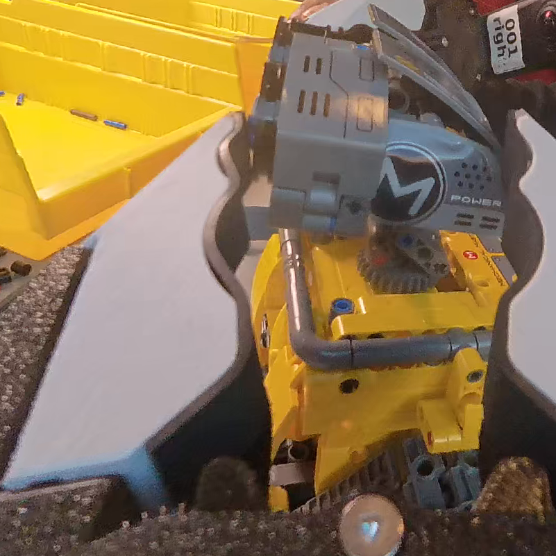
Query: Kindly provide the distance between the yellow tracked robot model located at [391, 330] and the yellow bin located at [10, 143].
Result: ~24.9 centimetres
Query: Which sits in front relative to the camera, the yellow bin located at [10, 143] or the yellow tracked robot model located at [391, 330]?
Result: the yellow tracked robot model
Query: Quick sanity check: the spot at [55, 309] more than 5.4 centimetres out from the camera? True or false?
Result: true
